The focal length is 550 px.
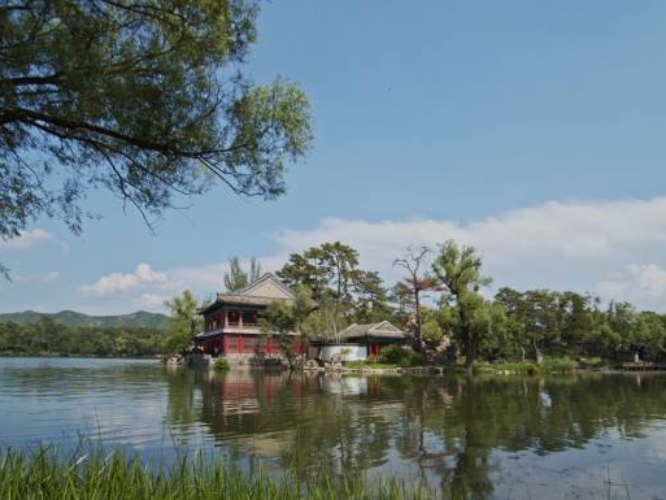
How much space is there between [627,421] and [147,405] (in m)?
12.7

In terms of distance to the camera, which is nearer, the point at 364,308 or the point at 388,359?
the point at 388,359

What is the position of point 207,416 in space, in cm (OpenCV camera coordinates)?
(-304, 403, 1331)

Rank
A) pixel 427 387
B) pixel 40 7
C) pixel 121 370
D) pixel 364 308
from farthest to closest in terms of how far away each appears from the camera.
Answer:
pixel 364 308
pixel 121 370
pixel 427 387
pixel 40 7

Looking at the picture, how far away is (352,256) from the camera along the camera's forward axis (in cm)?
5309

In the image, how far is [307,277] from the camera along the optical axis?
53768 mm

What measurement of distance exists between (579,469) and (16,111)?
8.84 m

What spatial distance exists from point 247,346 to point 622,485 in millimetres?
36393

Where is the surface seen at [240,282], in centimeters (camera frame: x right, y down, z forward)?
(-937, 332, 5597)

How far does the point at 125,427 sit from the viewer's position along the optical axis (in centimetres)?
1158

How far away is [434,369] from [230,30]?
2909 centimetres

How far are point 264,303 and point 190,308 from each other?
11.2m

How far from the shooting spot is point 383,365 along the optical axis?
116ft

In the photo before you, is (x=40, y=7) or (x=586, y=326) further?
(x=586, y=326)

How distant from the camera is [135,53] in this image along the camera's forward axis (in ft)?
19.5

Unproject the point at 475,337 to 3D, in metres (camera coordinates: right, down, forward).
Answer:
(8.83, 5.38, 33.54)

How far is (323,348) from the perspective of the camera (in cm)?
3900

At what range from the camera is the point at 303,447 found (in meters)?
9.43

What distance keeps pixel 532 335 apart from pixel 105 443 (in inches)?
1524

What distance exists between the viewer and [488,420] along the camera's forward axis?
1308cm

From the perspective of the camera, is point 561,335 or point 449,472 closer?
point 449,472

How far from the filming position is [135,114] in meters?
6.01

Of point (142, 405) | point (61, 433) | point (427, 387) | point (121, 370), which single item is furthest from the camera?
point (121, 370)
